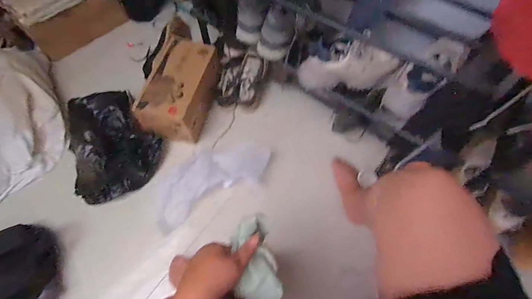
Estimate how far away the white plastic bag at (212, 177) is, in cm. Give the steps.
Edge pixels: (158, 217), (270, 150)
Real size ~ 42.6 cm
Apparent size = sqrt((270 - 158)**2 + (217 - 150)**2) = 131 px
Focal length ~ 280 px
Distance from the camera = focal length * real size / apparent size = 280 * 42.6 / 131 = 91.1 cm
